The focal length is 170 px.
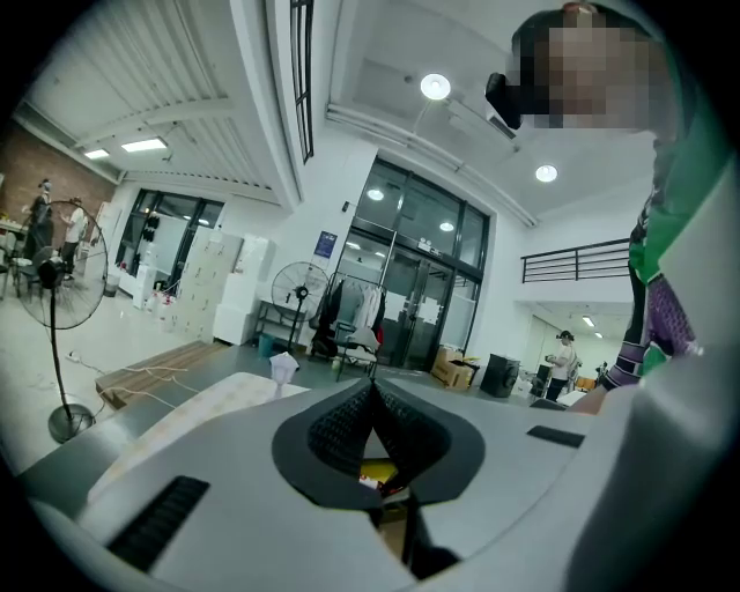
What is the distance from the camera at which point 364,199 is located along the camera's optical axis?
12.437 feet

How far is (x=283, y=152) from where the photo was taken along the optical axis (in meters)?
1.69

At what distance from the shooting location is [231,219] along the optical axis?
2.69 meters

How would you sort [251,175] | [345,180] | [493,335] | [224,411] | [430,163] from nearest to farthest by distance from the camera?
[224,411], [251,175], [345,180], [430,163], [493,335]

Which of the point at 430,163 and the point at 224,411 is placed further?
the point at 430,163

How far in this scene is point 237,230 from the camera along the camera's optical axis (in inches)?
107.63

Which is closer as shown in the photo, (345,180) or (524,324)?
(345,180)

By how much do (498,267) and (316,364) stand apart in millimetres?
5231

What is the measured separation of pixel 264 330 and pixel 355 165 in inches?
153.03

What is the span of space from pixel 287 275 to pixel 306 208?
166.1 centimetres

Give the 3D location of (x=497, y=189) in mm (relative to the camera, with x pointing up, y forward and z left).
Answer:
(2951, 3768, -3507)

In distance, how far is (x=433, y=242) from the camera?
4.26m

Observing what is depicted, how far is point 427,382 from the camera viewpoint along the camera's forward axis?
3447 millimetres

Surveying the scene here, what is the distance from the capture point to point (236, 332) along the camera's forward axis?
7.562 ft

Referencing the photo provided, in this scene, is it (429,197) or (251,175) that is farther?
(429,197)

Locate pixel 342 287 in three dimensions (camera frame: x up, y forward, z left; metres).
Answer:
(0.149, 3.184, 0.517)

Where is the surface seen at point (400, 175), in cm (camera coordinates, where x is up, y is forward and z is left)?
(315.6, 402.0, -77.8)

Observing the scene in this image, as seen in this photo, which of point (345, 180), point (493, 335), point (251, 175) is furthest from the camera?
point (493, 335)

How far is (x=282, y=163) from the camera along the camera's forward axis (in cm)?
181.7

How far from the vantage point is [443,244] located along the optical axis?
14.260 ft

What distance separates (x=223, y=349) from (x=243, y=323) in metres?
0.51

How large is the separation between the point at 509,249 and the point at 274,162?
6.09 meters

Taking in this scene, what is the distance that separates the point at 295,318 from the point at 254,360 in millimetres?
853
